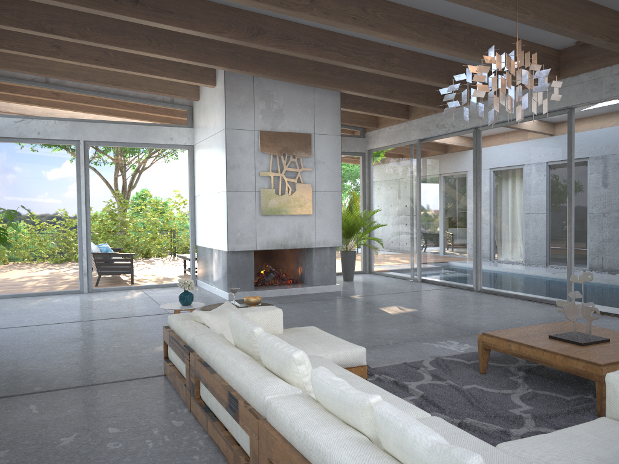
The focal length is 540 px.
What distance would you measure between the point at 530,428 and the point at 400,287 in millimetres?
6310

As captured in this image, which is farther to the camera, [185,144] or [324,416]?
[185,144]

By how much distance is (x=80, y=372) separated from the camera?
4.61 metres

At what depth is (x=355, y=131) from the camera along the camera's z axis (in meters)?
11.8

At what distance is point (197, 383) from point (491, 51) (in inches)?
117

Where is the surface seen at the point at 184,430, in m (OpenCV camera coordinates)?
(-0.78, 1.23, 3.33)

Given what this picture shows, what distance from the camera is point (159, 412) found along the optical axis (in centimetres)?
363

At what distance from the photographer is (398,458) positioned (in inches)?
69.2

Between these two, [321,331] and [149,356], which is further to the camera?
[149,356]

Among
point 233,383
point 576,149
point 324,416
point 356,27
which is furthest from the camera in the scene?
point 576,149

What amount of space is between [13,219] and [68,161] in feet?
4.34

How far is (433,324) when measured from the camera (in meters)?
6.38

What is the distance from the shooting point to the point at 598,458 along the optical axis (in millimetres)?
2208

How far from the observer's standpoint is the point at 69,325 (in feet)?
21.6

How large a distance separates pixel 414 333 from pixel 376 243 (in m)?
5.82

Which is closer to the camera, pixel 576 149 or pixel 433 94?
pixel 433 94

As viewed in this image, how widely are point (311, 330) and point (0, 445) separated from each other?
2.46 metres

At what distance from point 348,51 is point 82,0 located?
329cm

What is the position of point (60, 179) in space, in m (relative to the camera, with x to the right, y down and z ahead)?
(-4.31, -0.92, 9.30)

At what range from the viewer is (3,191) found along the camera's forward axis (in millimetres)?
8933

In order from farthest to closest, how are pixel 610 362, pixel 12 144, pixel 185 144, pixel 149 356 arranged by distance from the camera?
pixel 185 144, pixel 12 144, pixel 149 356, pixel 610 362

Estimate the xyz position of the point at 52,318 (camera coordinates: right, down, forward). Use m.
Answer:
(-3.42, 1.14, 7.12)

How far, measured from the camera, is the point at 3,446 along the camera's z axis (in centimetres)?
313
